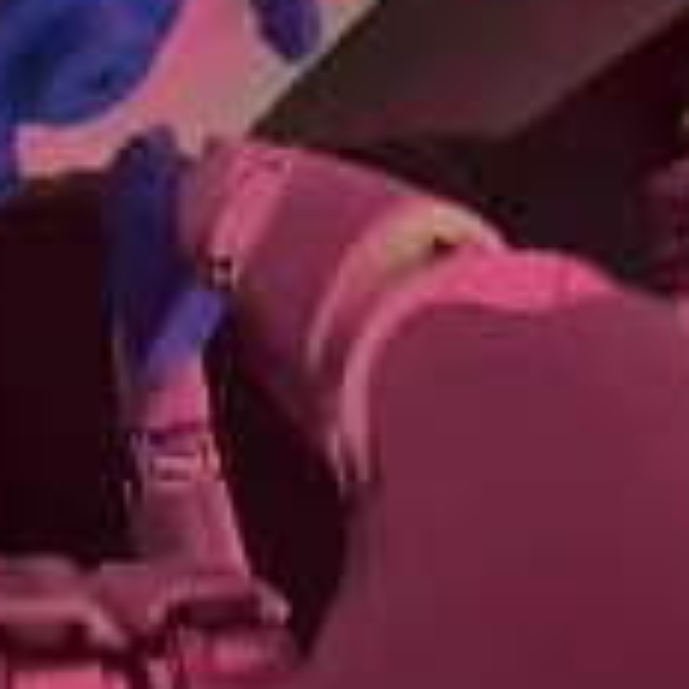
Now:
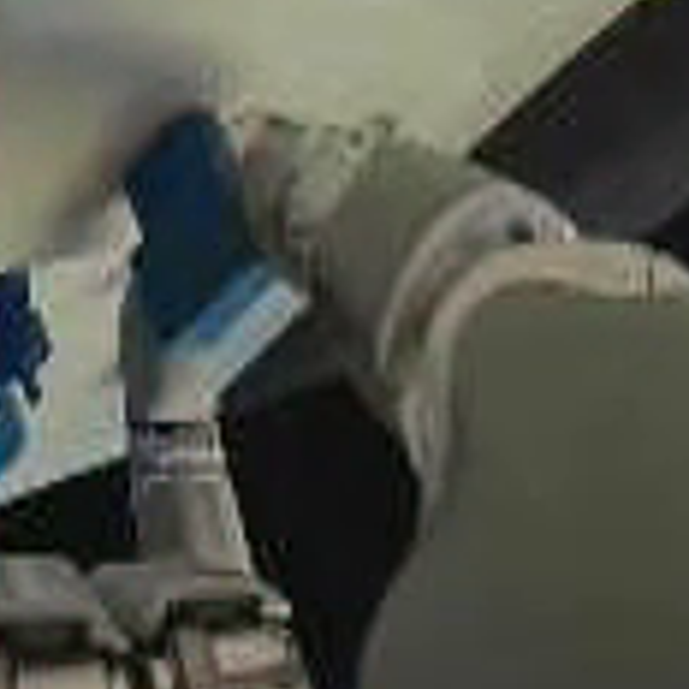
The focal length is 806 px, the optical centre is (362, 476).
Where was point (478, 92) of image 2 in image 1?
out of view
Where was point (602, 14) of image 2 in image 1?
out of view
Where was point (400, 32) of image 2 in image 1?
out of view
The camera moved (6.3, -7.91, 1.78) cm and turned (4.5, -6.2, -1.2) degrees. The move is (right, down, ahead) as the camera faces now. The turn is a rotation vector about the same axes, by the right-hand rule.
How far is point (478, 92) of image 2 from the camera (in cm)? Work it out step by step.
Match in image 1: out of view, so can't triangulate
Estimated depth ≈ 18.6 cm
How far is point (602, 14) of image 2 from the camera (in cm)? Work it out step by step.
Match in image 1: out of view, so can't triangulate
Estimated depth ≈ 18.2 cm
